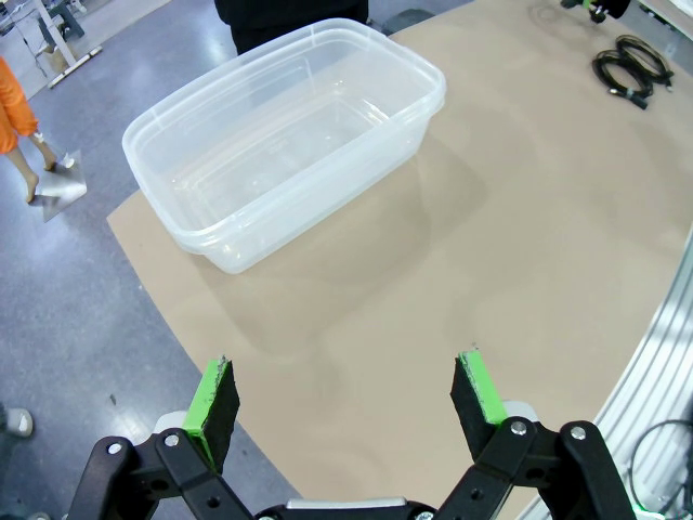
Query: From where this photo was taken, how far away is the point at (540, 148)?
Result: 493 millimeters.
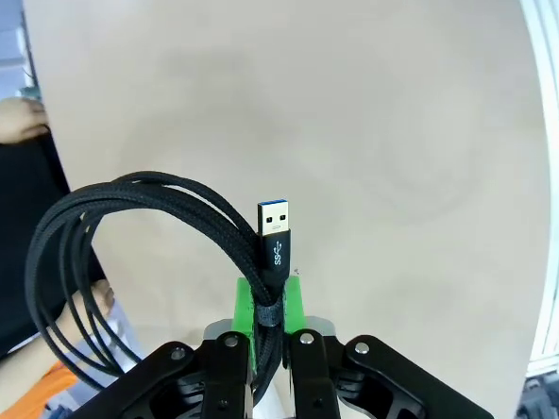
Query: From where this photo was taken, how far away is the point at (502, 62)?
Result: 251 millimeters.
